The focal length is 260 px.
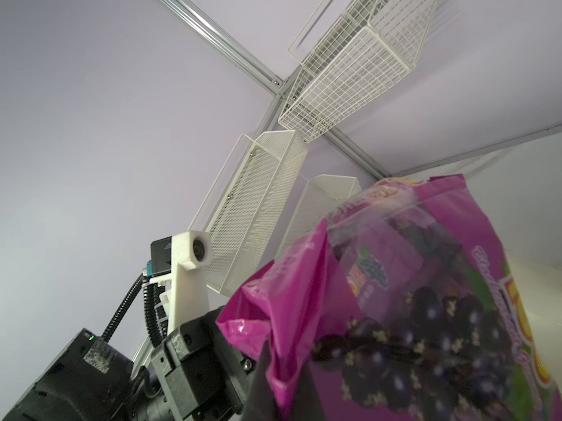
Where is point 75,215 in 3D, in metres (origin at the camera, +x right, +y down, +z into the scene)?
(-0.387, 0.008, 0.497)

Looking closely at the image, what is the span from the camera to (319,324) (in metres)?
0.091

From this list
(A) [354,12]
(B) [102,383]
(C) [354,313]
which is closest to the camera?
(C) [354,313]

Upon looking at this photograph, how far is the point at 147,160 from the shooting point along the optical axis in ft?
1.821

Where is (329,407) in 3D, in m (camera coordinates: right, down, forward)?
(0.015, 0.059, 0.087)

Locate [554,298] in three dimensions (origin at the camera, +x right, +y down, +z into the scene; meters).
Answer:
(0.371, 0.111, 0.365)

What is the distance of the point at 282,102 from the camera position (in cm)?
68.4

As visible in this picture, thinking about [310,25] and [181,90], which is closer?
[310,25]

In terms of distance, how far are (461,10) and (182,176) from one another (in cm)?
57.0

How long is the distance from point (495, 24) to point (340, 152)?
430mm

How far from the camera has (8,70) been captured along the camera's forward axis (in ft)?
1.554

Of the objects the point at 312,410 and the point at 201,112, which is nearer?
the point at 312,410

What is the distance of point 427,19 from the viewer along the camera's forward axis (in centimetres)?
36.0

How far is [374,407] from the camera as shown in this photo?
0.095 metres

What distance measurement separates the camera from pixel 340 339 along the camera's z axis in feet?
0.312

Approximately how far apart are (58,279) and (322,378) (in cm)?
57.3

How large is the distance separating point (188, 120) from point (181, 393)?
0.542 metres

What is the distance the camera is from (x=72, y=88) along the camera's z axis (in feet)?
1.677

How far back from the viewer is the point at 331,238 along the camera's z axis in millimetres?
108

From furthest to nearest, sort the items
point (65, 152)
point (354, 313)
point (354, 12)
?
1. point (65, 152)
2. point (354, 12)
3. point (354, 313)

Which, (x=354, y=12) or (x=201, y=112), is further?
(x=201, y=112)

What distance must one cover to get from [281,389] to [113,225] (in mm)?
561

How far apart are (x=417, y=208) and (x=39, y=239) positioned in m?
0.607
